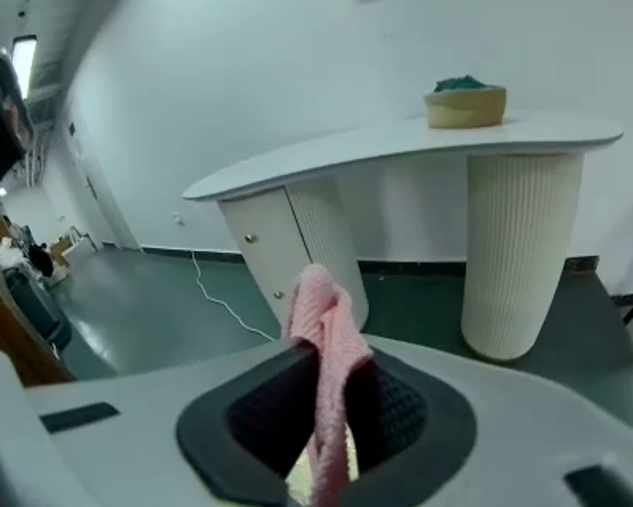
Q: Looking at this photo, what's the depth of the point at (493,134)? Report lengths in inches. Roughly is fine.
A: The point at (493,134) is at a depth of 14 in.
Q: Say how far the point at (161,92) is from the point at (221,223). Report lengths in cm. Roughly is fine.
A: The point at (161,92) and the point at (221,223) sit about 96 cm from each other.
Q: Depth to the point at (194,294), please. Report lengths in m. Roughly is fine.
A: The point at (194,294) has a depth from the camera of 1.61 m.
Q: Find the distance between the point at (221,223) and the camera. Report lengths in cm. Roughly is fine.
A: Looking through the camera, the point at (221,223) is about 162 cm away.
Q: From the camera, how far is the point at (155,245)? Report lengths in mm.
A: From where the picture was taken, the point at (155,245) is about 2371 mm away.
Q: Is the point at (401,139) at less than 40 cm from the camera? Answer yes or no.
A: No.
